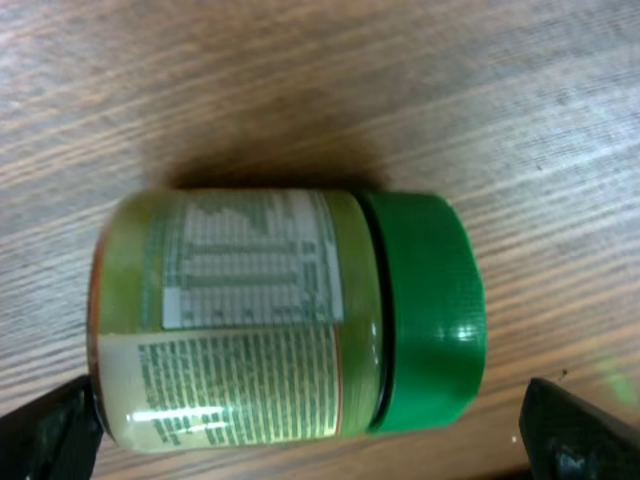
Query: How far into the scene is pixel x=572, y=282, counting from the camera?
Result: 0.181 m
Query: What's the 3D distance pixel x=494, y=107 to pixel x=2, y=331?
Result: 0.183 m
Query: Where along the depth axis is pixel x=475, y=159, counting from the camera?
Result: 0.139 m
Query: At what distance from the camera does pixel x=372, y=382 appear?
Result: 0.093 m
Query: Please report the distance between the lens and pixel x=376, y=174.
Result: 0.137 m
